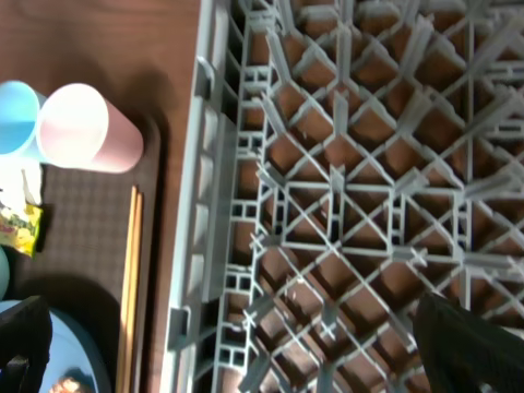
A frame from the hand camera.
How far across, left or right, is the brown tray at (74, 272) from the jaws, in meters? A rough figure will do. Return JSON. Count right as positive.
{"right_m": -0.18}
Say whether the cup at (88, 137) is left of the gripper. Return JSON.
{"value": true}
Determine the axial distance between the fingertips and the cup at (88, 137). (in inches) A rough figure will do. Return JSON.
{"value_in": 11}
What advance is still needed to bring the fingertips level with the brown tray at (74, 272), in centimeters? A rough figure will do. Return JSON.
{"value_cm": 25}
